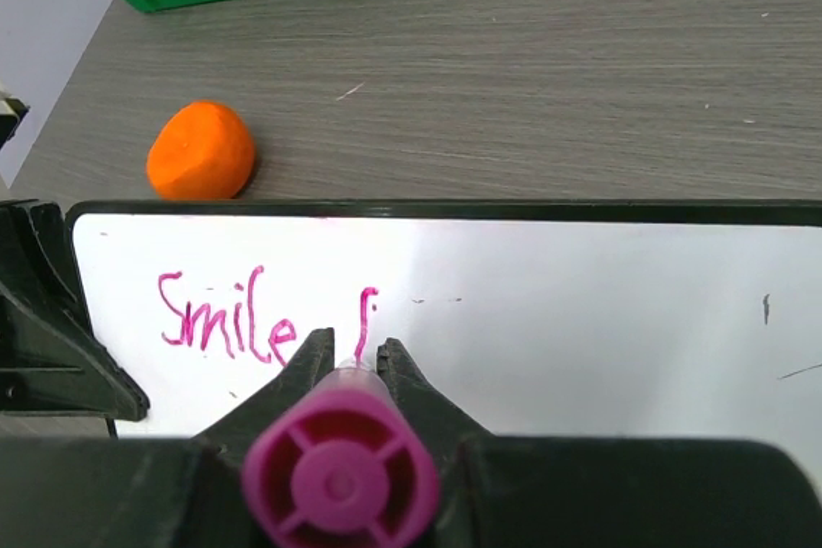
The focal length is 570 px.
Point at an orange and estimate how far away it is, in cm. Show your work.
Position in the image: (201, 155)
Edges: (150, 150), (254, 150)
Size in pixels = 254 - 150 = 104 px
True size ≈ 7.8 cm
Depth = focal length * true size / size in pixels = 570 * 7.8 / 104 = 42.8 cm
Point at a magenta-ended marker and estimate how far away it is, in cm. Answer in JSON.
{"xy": [339, 476], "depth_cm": 4.9}
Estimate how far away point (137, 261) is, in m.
0.24
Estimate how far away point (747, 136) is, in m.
0.28
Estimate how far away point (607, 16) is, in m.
0.34
